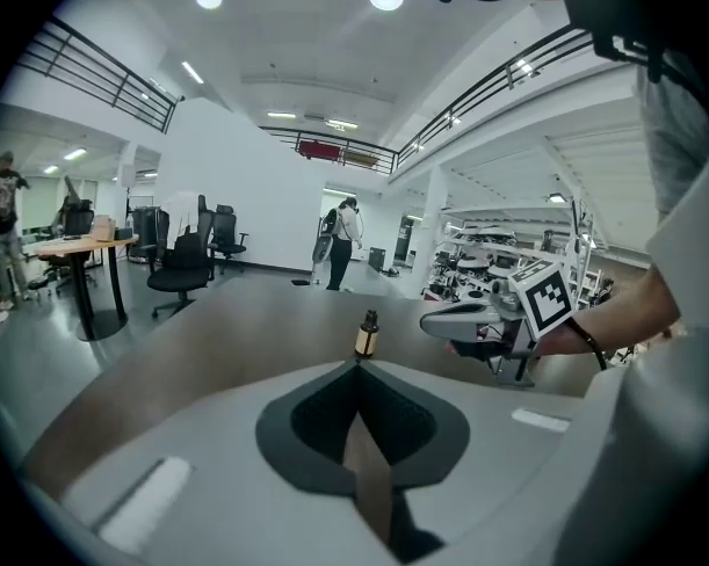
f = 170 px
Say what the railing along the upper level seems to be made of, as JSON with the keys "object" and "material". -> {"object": "railing", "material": "metal"}
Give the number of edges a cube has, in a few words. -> 12 edges
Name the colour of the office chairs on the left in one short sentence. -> The office chairs are black.
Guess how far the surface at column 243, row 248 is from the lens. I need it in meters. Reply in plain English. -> The depth at the surface at column 243, row 248 is 2.72 metres.
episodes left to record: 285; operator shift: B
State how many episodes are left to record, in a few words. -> 285 episodes
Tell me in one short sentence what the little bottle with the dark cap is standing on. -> The little bottle is standing on the brown table.
